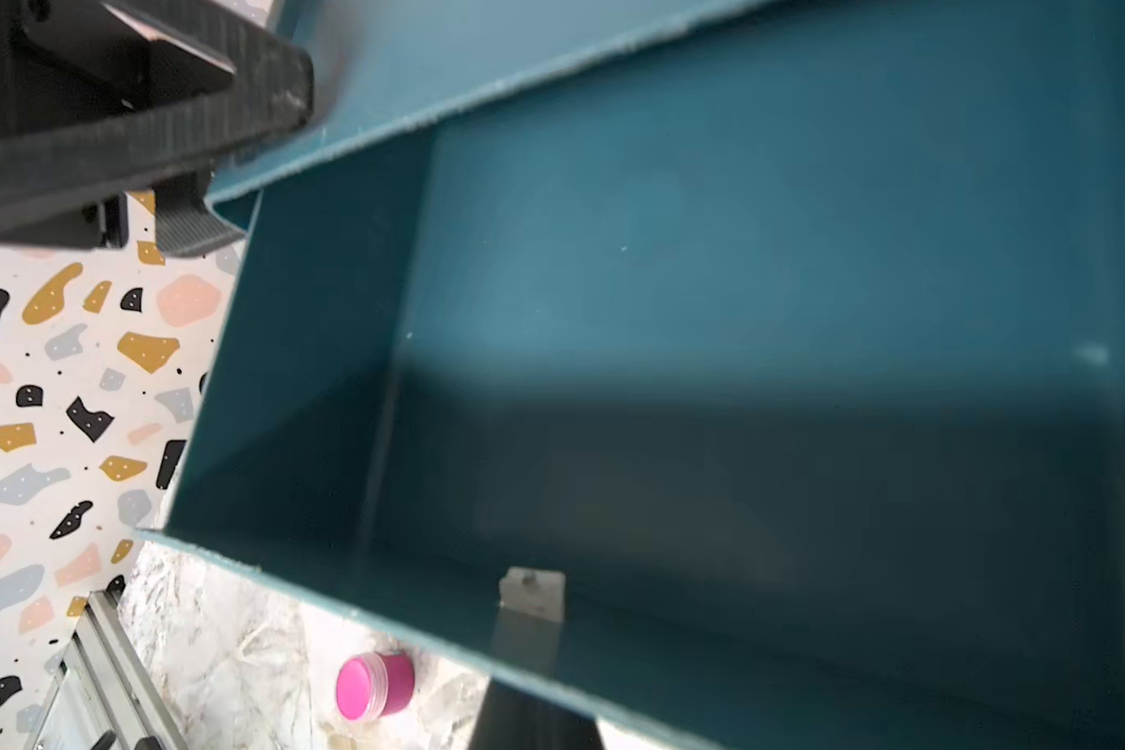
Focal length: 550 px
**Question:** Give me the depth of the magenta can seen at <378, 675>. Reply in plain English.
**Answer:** 0.315 m.

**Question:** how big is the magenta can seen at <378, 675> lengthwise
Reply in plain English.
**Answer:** My estimate is 0.044 m.

